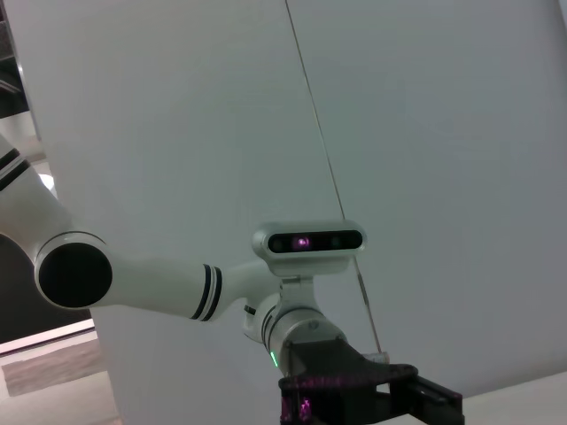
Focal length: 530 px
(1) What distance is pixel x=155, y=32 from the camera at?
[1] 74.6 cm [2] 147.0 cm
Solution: 1
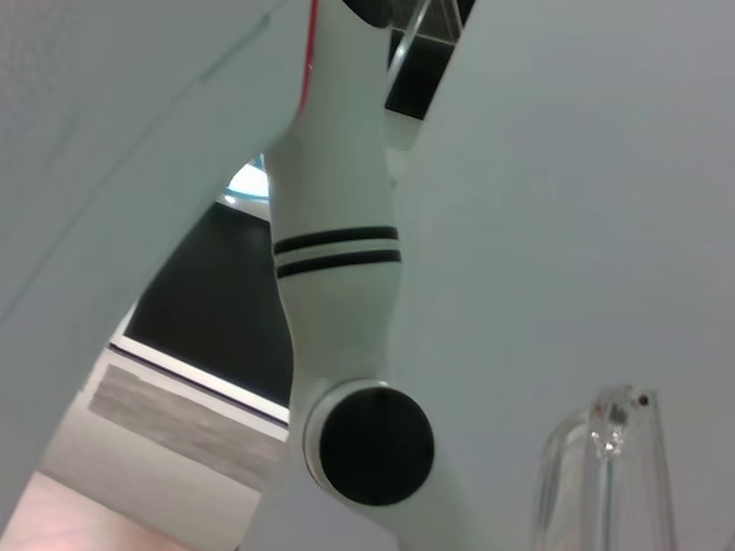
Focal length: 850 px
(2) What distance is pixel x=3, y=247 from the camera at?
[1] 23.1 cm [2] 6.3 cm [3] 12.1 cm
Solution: 1
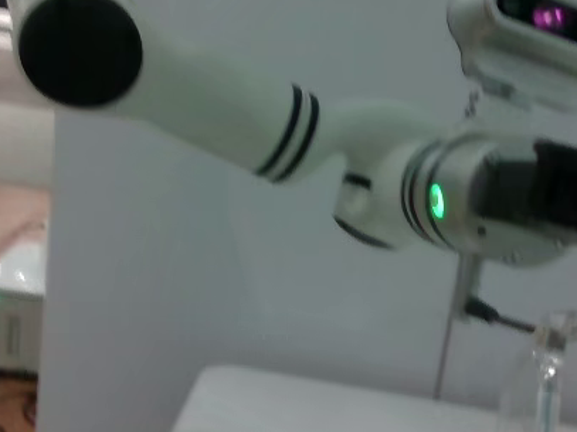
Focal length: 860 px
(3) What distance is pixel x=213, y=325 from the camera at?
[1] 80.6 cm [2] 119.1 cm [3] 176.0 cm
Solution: 1
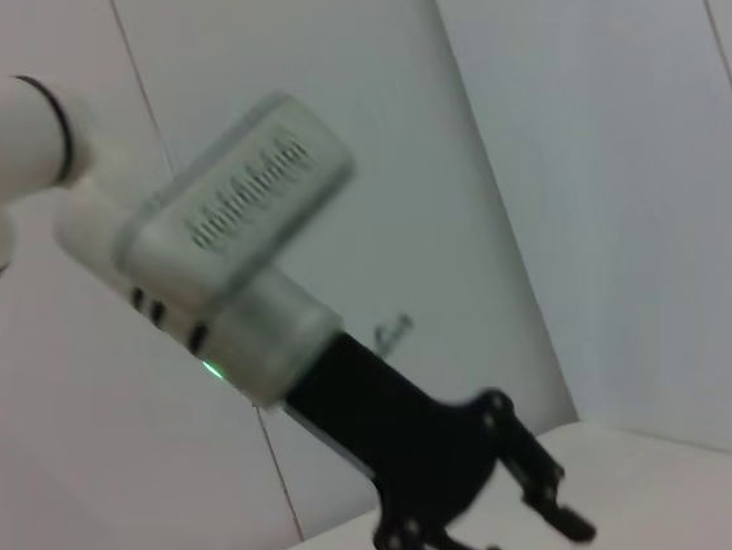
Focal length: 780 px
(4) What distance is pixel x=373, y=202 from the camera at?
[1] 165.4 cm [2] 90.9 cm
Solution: 2
